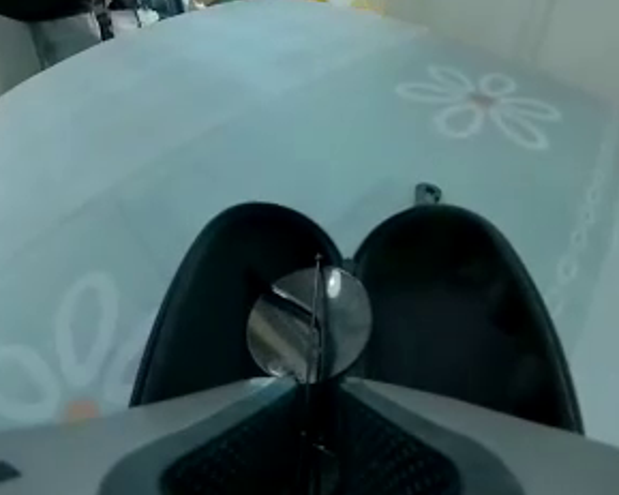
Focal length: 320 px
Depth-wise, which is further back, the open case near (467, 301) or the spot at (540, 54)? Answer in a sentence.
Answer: In terms of distance to the camera, between the open case near (467, 301) and the spot at (540, 54) the larger belongs to the spot at (540, 54).
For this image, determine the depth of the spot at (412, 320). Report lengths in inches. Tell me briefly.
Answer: The spot at (412, 320) is at a depth of 5.3 inches.
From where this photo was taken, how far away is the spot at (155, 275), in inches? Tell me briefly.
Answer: The depth of the spot at (155, 275) is 6.9 inches.
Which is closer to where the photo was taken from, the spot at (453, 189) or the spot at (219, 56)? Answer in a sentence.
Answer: Of the spot at (219, 56) and the spot at (453, 189), the one nearer the lens is the spot at (453, 189).
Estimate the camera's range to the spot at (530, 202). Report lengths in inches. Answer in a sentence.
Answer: Along the camera's viewing axis, the spot at (530, 202) is 7.2 inches out.
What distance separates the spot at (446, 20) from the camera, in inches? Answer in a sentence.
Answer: Looking through the camera, the spot at (446, 20) is about 21.9 inches away.
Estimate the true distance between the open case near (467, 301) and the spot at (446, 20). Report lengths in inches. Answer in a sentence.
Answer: The vector from the open case near (467, 301) to the spot at (446, 20) has a length of 27.5 inches.
